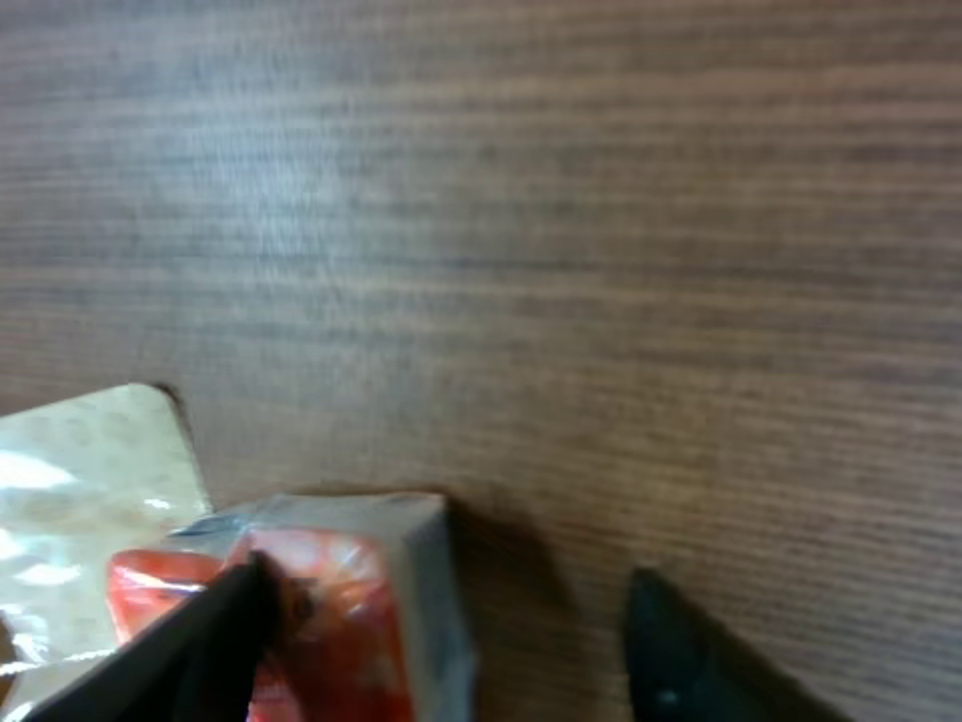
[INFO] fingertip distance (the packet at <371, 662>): 1.3 centimeters
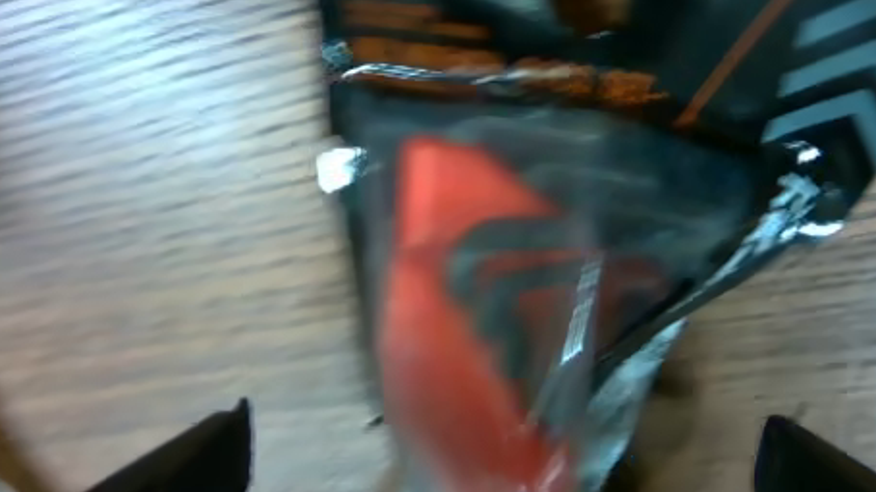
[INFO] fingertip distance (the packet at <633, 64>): 5.8 centimeters
